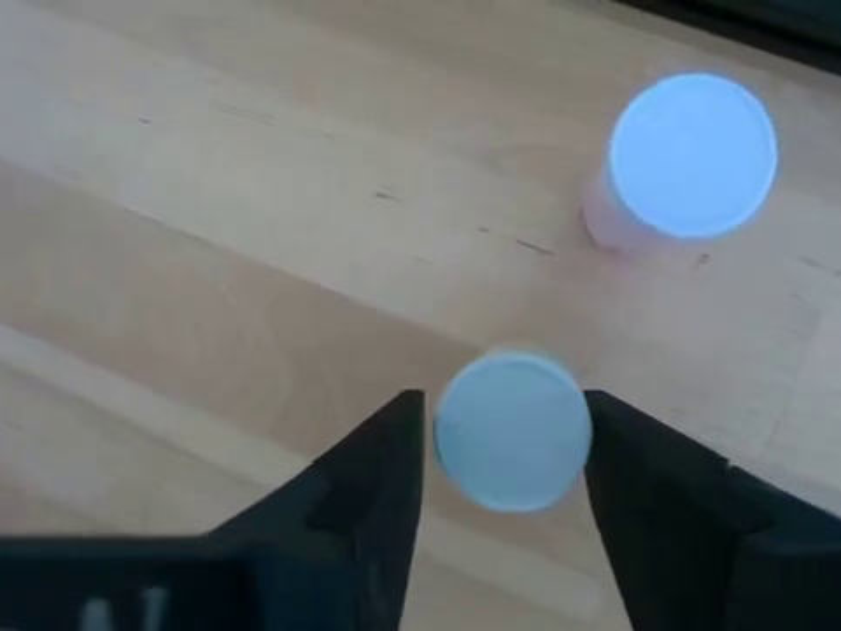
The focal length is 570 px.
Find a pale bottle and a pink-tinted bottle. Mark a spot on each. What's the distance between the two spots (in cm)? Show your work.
Pale bottle: at (510, 430), depth ≈ 9.6 cm
Pink-tinted bottle: at (684, 162), depth ≈ 9.1 cm
Gap across the image ≈ 5.2 cm
Depth gap = 9.6 − 9.1 = 0.5 cm
Distance = √(gap across the image² + depth gap²) = √(5.2² + 0.5²) = 5.2 cm
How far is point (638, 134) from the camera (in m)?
0.091
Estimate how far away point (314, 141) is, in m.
0.161
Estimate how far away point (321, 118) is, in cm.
16.0
